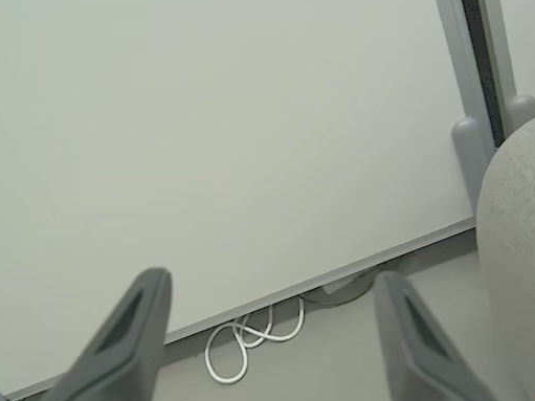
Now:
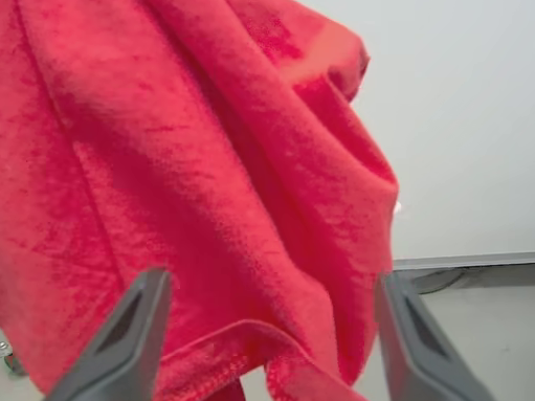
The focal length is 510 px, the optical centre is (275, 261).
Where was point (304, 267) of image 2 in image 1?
moved
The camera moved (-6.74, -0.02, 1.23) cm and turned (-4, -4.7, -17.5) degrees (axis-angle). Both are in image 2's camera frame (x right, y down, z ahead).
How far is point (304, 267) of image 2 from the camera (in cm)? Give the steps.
Same point in image 1: it moved, so can't triangulate
Depth by eye ≈ 14.6 cm
